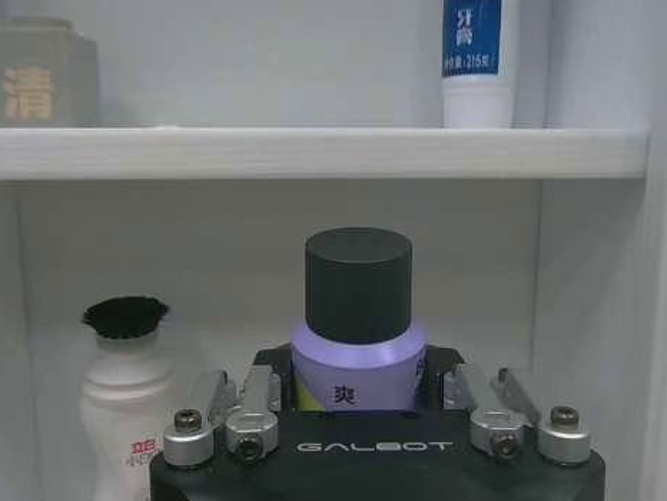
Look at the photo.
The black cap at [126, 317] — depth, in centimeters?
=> 25.2
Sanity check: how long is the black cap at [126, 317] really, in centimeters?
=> 3.5
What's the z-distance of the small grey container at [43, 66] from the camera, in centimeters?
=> 22.0
